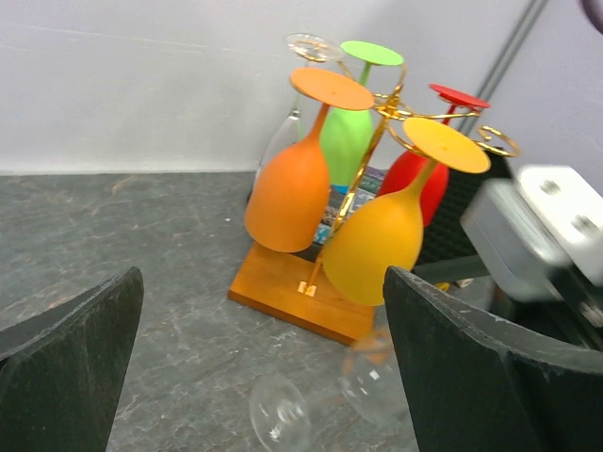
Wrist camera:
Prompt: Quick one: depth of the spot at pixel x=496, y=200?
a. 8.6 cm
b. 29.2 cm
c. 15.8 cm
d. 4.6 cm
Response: c. 15.8 cm

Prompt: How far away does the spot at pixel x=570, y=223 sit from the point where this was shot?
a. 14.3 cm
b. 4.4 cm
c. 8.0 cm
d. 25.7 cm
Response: a. 14.3 cm

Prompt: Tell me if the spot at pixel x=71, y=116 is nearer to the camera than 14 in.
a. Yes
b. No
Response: b. No

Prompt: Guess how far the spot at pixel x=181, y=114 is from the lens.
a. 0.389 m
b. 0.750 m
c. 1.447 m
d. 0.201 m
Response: b. 0.750 m

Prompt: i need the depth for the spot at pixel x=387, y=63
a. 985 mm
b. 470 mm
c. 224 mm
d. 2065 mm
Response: b. 470 mm

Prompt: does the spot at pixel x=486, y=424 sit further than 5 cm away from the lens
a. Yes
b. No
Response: a. Yes

